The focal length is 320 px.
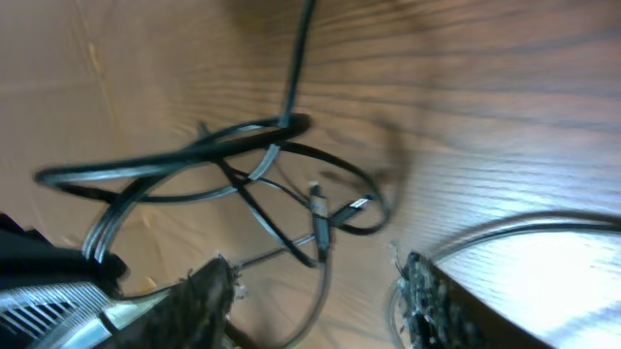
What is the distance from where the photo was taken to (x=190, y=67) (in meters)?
0.401

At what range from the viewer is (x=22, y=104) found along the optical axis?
0.687 meters

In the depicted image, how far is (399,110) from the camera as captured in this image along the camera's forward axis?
0.663ft

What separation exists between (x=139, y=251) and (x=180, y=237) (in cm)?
30.5

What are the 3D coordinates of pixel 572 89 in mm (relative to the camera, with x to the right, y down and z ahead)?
(116, -37, 137)

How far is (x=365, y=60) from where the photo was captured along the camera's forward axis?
20.9 cm

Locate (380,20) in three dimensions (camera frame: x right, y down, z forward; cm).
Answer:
(4.5, -9.4, 19.2)

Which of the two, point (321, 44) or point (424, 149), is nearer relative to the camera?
point (424, 149)

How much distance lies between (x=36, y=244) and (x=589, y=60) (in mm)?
272

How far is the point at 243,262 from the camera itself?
47.2 cm

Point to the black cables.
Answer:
(243, 154)

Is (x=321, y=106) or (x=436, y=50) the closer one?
(x=436, y=50)

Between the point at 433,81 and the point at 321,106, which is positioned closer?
the point at 433,81

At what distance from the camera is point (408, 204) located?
0.219 m

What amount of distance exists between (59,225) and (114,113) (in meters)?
0.301

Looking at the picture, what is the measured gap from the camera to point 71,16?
0.720 m

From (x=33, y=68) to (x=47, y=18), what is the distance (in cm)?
11.4

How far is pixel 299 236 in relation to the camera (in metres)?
0.335
